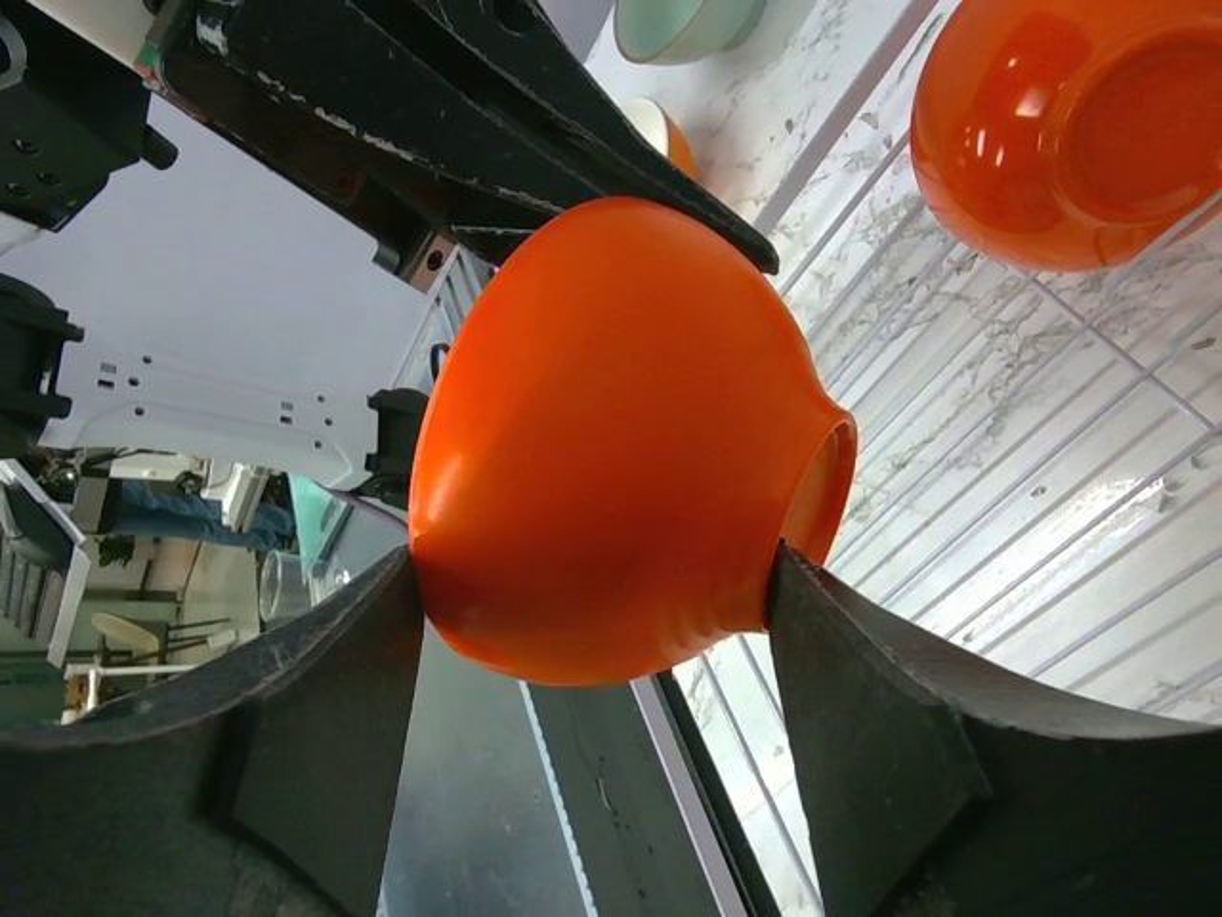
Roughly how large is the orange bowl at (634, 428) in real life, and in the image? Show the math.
Real size ≈ 9.3 cm
Edges: (546, 683), (723, 242)
Size in pixels = √((723 - 546)² + (683 - 242)²) = 475 px
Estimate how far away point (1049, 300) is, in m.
0.318
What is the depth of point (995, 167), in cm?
23.6
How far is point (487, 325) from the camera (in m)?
0.130
